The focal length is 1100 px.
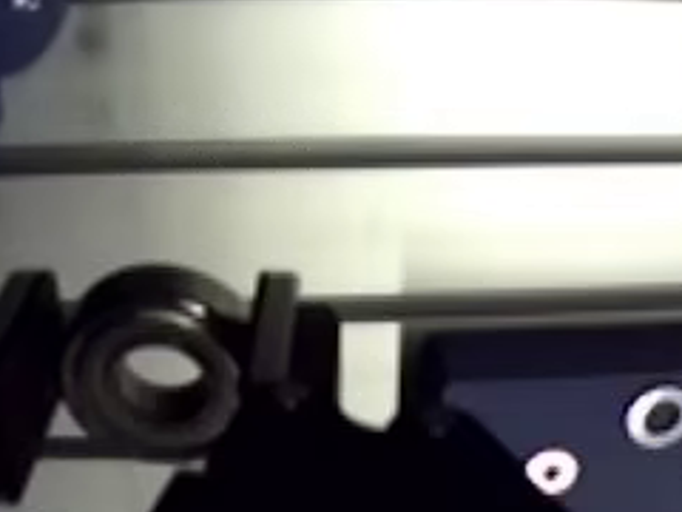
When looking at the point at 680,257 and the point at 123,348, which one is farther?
the point at 680,257

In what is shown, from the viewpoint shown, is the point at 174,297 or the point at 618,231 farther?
the point at 618,231

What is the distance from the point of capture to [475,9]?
293mm

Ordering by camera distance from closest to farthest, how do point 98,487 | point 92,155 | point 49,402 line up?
point 49,402
point 92,155
point 98,487

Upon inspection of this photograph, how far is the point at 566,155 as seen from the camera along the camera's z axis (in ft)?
1.05

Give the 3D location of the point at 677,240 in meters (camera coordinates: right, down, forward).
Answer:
(0.104, -0.004, 0.328)

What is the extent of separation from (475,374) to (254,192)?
8.3 cm

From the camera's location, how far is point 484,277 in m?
0.33

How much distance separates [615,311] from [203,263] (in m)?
0.13

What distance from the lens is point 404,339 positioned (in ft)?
1.10

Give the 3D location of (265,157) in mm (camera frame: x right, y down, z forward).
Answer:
(-22, -28, 314)

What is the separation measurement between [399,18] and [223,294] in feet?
0.46

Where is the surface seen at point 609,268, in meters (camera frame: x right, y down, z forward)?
(0.083, 0.004, 0.330)

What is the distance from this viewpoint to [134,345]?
17.5 centimetres

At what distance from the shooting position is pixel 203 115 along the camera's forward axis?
0.30m

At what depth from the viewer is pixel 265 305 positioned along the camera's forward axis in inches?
6.23

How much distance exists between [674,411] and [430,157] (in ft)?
0.39

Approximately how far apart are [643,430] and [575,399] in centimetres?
2.8

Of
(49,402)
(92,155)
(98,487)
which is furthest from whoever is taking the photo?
(98,487)

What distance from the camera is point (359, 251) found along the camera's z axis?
0.32m

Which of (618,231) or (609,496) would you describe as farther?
(609,496)

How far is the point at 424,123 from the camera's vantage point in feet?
1.00

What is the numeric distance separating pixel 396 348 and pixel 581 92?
9.7cm
